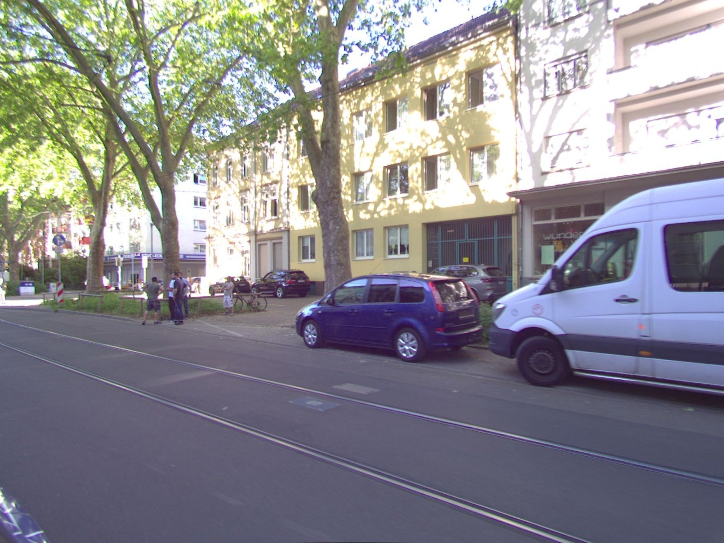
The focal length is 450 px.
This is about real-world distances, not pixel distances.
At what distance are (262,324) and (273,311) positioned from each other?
12.8ft

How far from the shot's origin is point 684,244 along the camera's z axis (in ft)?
17.2

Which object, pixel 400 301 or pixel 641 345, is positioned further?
pixel 400 301

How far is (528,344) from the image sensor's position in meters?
6.89

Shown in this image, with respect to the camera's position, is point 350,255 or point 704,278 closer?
point 704,278

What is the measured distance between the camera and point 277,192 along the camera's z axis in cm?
3290

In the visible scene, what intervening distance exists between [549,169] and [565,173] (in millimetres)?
680

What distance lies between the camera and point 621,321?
18.4ft

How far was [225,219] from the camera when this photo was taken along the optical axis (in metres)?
38.0

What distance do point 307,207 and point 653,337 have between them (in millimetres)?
27904

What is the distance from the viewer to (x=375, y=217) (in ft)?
85.9

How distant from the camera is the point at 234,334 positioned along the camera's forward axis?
12.5 metres

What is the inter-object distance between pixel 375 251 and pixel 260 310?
9418 mm

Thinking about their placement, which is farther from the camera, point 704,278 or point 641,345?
point 641,345

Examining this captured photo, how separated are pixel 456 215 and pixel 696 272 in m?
17.6

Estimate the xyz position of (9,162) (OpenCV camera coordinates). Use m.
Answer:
(-21.46, -6.46, 27.12)

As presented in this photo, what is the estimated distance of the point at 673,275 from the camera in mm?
5254

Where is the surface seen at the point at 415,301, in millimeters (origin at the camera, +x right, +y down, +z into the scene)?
(948, 510, 8060)

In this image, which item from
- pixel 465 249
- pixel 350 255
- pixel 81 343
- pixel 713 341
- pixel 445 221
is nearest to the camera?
pixel 713 341

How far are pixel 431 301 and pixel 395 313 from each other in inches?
29.1

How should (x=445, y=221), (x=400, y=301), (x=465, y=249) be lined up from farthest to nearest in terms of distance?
(x=465, y=249) → (x=445, y=221) → (x=400, y=301)

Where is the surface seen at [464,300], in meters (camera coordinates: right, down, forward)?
(1.85, 0.50, 8.18)

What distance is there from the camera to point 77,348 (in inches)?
382
